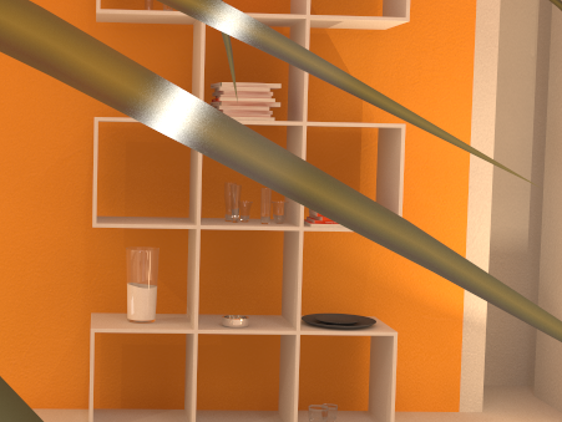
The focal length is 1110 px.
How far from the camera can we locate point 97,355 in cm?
455

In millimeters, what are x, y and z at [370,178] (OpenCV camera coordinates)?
(369, -135, 4679)

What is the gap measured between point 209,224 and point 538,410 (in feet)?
5.72

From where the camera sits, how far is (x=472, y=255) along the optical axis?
4778 mm

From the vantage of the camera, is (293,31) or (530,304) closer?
(530,304)

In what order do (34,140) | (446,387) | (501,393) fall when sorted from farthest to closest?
(501,393) → (446,387) → (34,140)

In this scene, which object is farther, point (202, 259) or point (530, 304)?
point (202, 259)

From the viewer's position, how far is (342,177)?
466cm

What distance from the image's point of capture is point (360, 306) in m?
4.71

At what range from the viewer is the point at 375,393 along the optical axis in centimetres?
458

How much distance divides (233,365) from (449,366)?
919 millimetres

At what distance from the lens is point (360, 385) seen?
4.74 m

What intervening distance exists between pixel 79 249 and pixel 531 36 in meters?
2.33

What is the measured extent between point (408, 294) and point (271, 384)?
2.26ft

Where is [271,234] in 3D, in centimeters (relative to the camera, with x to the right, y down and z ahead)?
(-4, 10, 463)

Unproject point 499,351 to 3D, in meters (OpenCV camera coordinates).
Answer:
(1.02, 0.66, 5.36)

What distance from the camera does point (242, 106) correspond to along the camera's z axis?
165 inches

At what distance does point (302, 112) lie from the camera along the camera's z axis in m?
4.22

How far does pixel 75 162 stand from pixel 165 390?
102 centimetres

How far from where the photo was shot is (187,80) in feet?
14.8

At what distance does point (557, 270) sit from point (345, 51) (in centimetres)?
135

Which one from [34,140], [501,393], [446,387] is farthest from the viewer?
[501,393]

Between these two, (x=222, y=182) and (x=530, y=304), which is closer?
(x=530, y=304)
